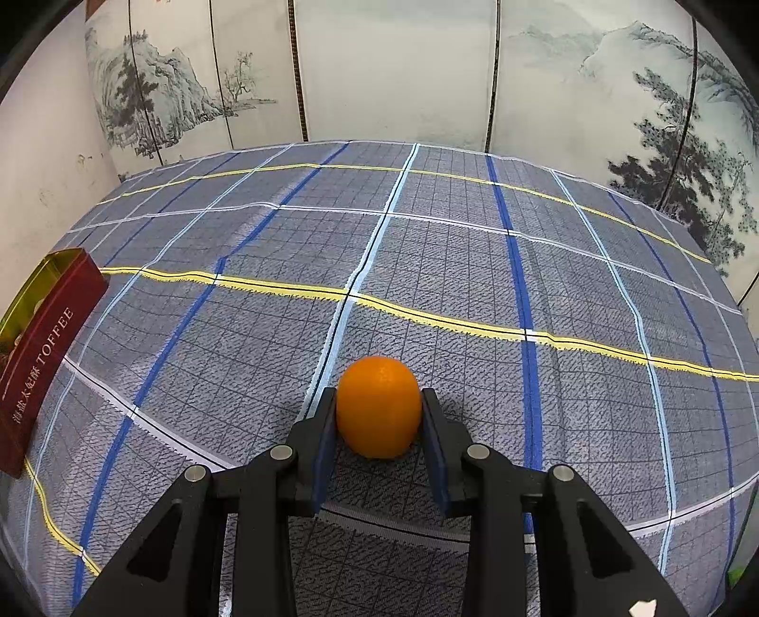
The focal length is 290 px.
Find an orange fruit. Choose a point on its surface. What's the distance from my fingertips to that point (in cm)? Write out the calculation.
Where the fingertips would meet: pixel (379, 401), depth: about 12.9 cm
Orange fruit: pixel (378, 403), depth: about 9.7 cm
Ahead = object depth - fingertip depth = 9.7 - 12.9 = -3.2 cm
Right of the fingertips: about -0.1 cm
Down from the fingertips: about -0.8 cm
Distance = sqrt(ahead^2 + right^2 + down^2) = sqrt((-3.2)^2 + (-0.1)^2 + (-0.8)^2) = 3.3 cm
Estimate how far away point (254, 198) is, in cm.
27.1
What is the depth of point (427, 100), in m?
0.548
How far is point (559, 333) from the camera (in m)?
0.146
